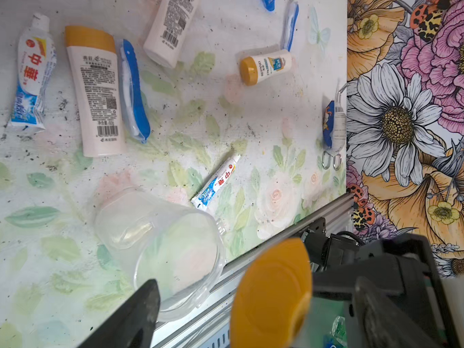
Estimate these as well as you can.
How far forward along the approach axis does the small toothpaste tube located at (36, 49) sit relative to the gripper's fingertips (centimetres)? 16 cm
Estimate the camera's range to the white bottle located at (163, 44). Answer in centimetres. 27 cm
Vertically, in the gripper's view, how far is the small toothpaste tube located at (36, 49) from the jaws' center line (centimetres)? Up: 8 cm
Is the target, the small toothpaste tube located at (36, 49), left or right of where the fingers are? Left
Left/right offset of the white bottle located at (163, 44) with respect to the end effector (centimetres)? Left: 11 cm
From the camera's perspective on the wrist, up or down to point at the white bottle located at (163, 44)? Up
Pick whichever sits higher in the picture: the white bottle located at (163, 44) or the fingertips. The white bottle located at (163, 44)
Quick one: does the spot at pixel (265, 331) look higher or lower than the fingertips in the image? Lower
